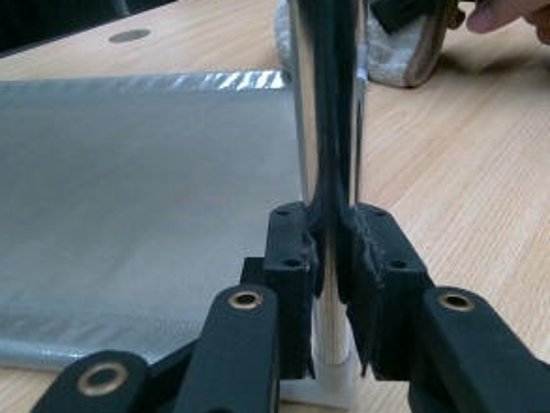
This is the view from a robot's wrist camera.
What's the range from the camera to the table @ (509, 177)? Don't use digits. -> twenty-one centimetres
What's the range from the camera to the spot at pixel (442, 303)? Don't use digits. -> seven centimetres
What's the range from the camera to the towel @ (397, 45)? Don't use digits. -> thirty centimetres
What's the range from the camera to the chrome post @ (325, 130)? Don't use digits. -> eight centimetres
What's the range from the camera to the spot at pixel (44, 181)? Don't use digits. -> twenty-six centimetres
